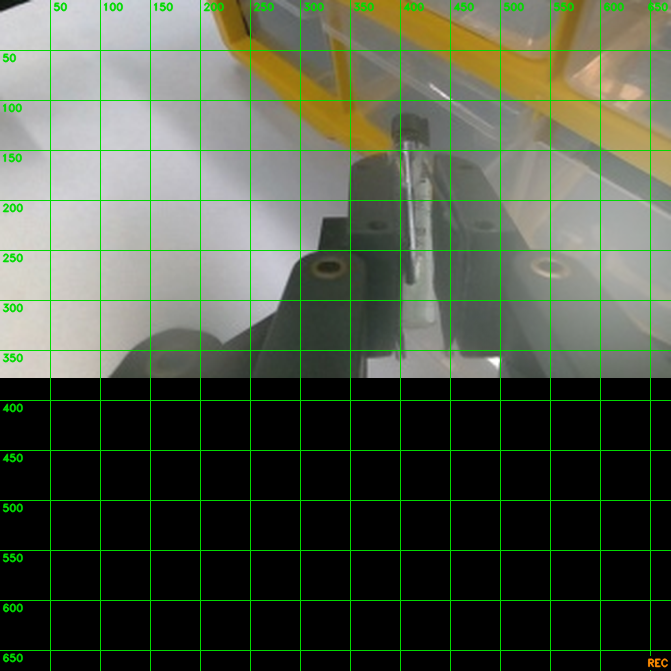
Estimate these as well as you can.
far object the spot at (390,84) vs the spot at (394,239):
the spot at (390,84)
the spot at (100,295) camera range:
263 mm
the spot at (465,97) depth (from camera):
178 mm
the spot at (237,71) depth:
368 mm
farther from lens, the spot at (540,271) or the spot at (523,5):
the spot at (523,5)
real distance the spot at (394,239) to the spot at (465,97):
116 mm
